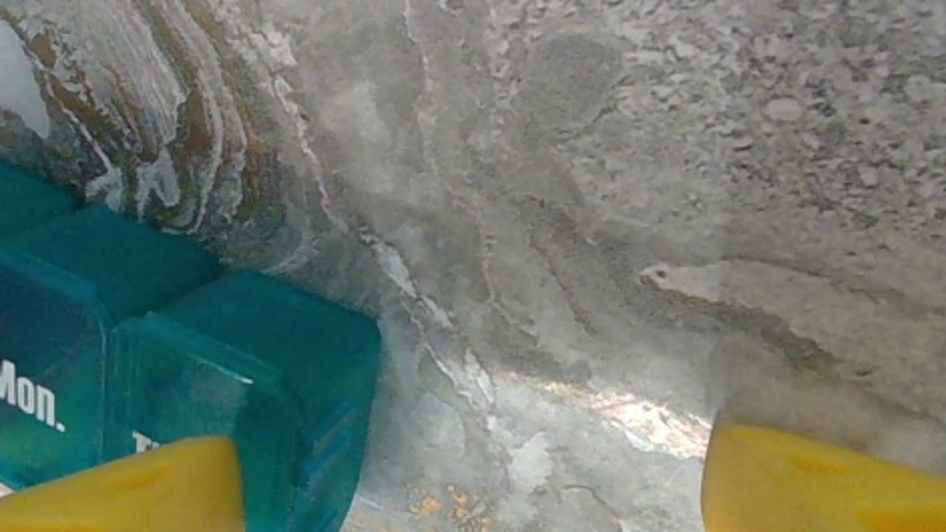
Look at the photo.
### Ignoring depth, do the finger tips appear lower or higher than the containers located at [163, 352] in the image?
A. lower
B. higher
A

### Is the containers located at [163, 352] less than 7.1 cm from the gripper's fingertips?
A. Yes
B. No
A

